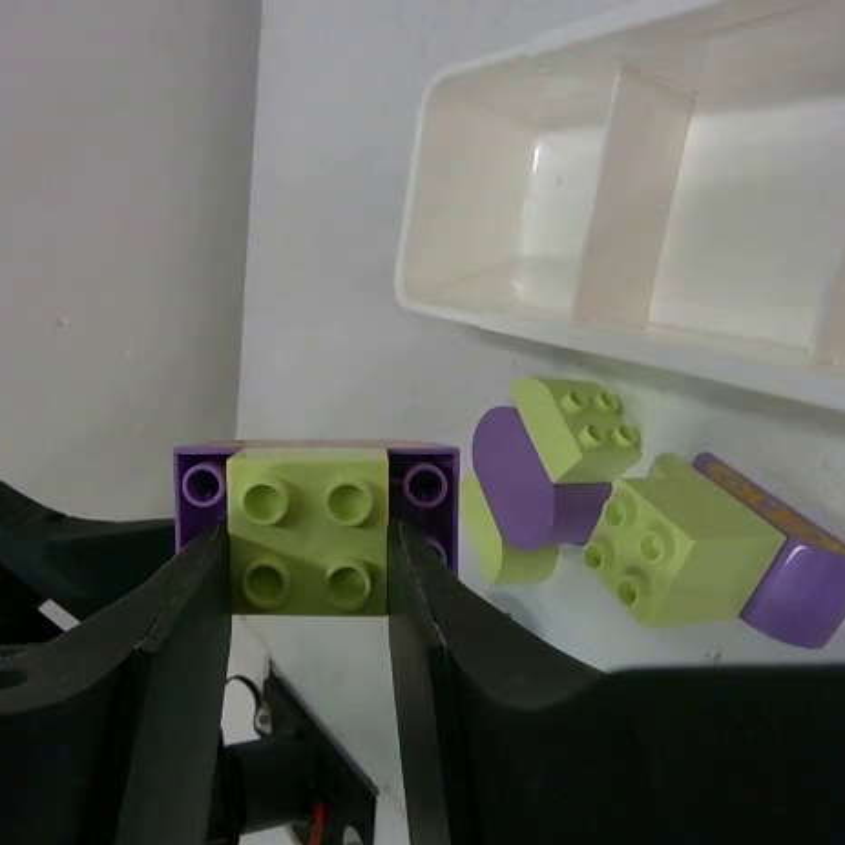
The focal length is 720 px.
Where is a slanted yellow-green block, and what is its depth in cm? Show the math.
Location: (583, 437)
Edges: (558, 380), (605, 480)
Apparent size = √((605 - 558)² + (480 - 380)²) = 110 px
Physical size ≈ 4.3 cm
Distance from the camera = focal length · physical size / apparent size = 720 · 4.3 / 110 = 28.1 cm
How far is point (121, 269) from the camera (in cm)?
71.9
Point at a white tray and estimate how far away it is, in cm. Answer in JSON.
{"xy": [672, 183], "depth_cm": 25.2}
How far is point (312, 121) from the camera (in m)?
0.556
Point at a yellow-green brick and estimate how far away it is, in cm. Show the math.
Location: (307, 506)
Edges: (307, 448), (307, 614)
Apparent size = 614 - 448 = 166 px
Physical size ≈ 3.3 cm
Distance from the camera = focal length · physical size / apparent size = 720 · 3.3 / 166 = 14.3 cm
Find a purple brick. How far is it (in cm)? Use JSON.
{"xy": [814, 583], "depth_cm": 20.5}
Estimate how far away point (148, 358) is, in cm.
74.8
